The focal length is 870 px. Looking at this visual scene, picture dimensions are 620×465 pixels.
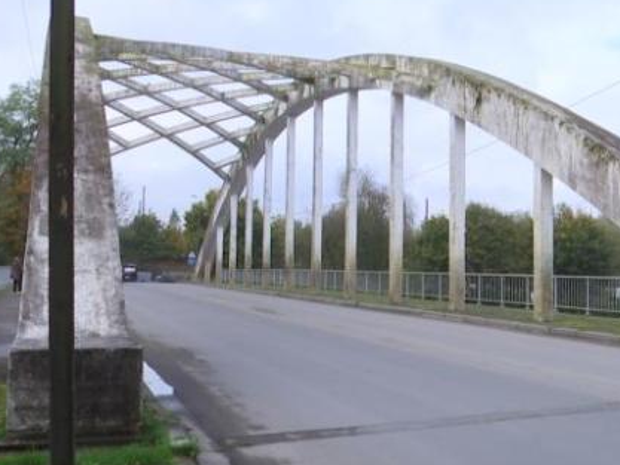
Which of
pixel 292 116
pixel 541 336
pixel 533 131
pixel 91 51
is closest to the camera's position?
pixel 91 51

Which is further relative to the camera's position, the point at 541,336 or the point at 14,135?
the point at 14,135

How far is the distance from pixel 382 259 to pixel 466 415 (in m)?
50.2

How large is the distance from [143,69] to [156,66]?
963 millimetres

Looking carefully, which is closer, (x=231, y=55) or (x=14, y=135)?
(x=231, y=55)

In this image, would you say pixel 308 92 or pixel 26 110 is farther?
pixel 26 110

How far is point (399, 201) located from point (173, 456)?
25208mm

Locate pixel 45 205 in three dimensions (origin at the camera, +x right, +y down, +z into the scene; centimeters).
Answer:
(-271, -28, 912)

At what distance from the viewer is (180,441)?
7.02 meters

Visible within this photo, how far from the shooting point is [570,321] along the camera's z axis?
821 inches

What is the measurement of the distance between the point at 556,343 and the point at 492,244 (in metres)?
27.9

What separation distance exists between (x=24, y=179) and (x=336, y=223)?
70.8 ft

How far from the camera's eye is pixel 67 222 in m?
5.64

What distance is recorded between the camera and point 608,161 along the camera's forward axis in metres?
19.0

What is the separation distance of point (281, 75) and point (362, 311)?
15647mm

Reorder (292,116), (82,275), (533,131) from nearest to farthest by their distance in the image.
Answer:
(82,275), (533,131), (292,116)

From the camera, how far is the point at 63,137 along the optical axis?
18.6 feet

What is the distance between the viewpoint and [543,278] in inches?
869

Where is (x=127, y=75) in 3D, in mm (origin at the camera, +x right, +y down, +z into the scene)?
(-8593, -7435, 41465)

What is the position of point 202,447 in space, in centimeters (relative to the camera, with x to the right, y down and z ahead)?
(-88, 179, 732)

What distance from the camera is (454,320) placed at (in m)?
23.7

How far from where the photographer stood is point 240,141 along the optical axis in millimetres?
54928

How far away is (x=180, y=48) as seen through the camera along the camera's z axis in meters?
37.2
